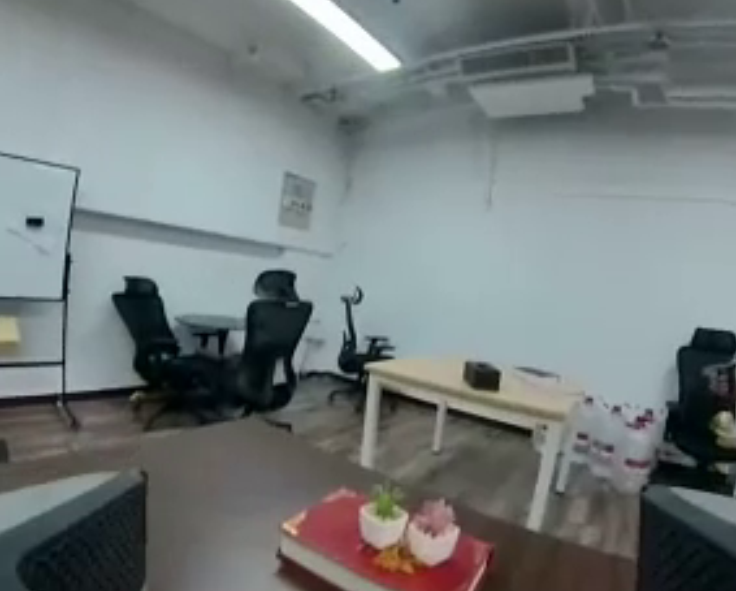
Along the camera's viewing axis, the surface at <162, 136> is 9.5 ft out.
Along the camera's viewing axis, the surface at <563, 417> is 4.6 ft out.
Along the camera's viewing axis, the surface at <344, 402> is 12.3 ft out.
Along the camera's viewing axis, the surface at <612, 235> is 9.3 ft out.
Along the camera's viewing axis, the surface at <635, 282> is 8.9 ft out.
